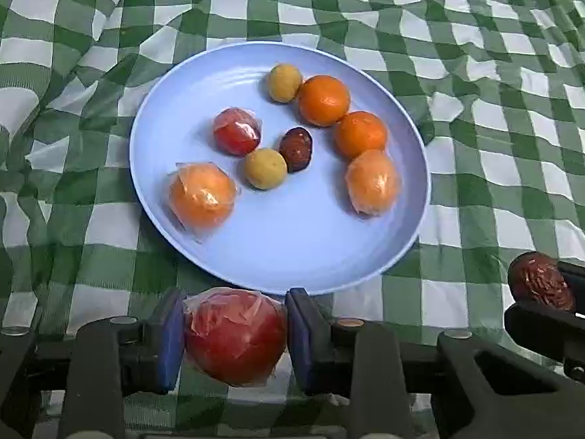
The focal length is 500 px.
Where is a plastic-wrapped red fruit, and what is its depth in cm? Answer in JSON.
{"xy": [235, 334], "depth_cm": 12.5}
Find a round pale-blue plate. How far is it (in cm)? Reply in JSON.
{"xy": [287, 240], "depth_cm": 30.6}
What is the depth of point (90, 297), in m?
0.266
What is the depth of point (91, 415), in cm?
6.6
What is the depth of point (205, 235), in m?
0.298
